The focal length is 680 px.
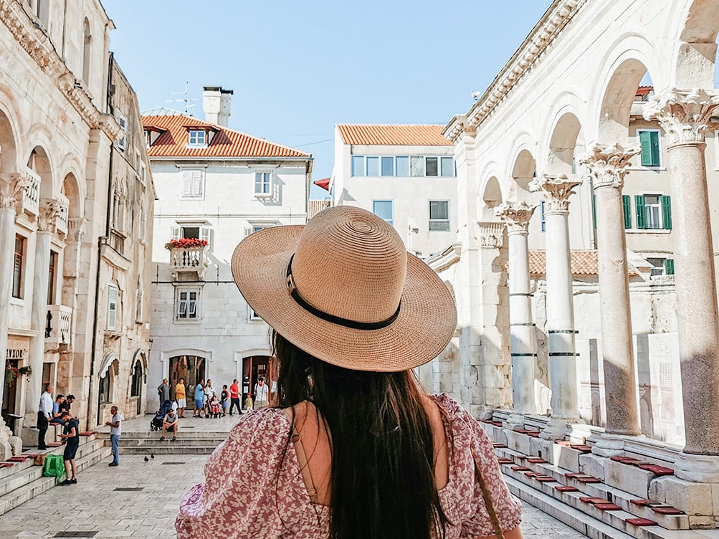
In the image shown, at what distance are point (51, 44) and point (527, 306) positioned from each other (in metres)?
12.0

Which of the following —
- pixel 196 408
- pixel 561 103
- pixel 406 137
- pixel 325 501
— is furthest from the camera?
pixel 406 137

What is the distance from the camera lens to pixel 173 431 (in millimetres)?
18701

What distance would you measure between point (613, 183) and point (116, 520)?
9362 mm

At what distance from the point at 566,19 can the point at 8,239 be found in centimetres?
1148

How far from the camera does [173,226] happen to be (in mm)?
30426

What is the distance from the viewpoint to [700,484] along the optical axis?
7.89 m

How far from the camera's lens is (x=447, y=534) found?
1.74 meters

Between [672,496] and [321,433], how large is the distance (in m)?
8.00

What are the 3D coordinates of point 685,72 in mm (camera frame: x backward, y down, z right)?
(-8954, -2591, 4293)

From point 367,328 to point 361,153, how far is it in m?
31.8

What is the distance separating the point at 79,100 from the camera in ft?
55.9

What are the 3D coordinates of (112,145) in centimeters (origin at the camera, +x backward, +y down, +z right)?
(-2017, -373, -739)

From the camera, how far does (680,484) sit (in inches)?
318

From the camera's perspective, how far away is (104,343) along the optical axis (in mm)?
19952

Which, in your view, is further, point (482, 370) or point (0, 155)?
point (482, 370)

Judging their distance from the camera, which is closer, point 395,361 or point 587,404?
point 395,361

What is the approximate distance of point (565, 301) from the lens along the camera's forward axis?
1299 centimetres

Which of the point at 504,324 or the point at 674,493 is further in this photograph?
the point at 504,324

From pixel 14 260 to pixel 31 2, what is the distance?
5.75 metres

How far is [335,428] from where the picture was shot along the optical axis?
1620 mm

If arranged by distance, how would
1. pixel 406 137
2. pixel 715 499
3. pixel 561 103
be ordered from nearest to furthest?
1. pixel 715 499
2. pixel 561 103
3. pixel 406 137

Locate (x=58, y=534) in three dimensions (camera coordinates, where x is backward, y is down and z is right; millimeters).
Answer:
(-9050, 3567, -4054)
